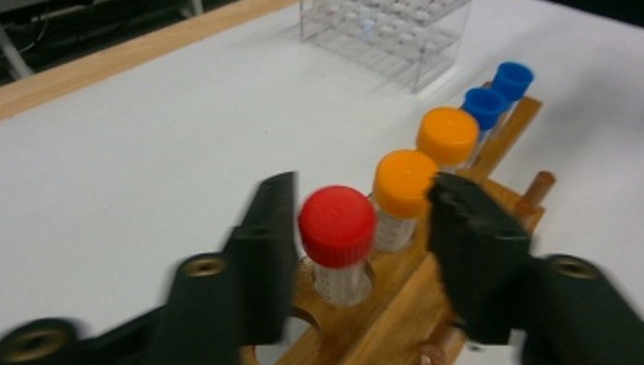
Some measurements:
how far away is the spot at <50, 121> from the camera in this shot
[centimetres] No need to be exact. Relative to the camera, the spot at <50, 121> sits at a depth of 34 centimetres.
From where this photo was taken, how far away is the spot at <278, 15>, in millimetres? In camera coordinates, the spot at <278, 15> has a depth of 490 millimetres.
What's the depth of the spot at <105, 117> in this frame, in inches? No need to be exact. The estimated depth of the spot at <105, 117> from the camera is 13 inches.
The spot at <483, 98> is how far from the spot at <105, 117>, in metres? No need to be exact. The distance separating the spot at <105, 117> and the spot at <483, 98> is roughly 0.32 metres.
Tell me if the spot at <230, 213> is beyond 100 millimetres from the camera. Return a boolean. True
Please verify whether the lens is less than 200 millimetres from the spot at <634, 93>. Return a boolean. False
